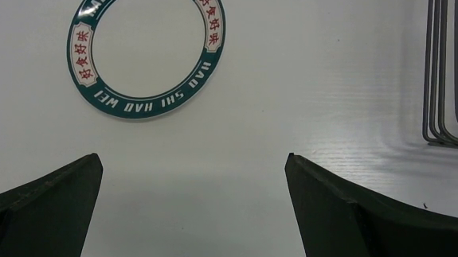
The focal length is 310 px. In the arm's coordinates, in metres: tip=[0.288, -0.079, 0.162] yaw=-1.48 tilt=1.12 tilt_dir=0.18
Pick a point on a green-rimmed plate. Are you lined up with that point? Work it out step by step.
Green-rimmed plate: pixel (146, 39)
Going straight down, the gripper lands at: (229, 180)
Gap right in the picture ≈ -0.087 m
Gap up in the picture ≈ 0.156 m
Picture right, in the arm's axes = (cos(yaw), sin(yaw)) = (cos(-1.48), sin(-1.48)) = (0.091, -0.996)
Picture up, in the arm's axes = (-sin(yaw), cos(yaw)) = (0.996, 0.091)
Move = gap right × picture right + gap up × picture up = -0.087 × (0.091, -0.996) + 0.156 × (0.996, 0.091) = (0.147, 0.101) m
Target = tip + move = (0.288, -0.079) + (0.147, 0.101) = (0.435, 0.022) m
Distance to move = √(0.147² + 0.101²) = 0.178 m
Lined up (within 0.02 m)? 0.178 ≥ 0.02, so no
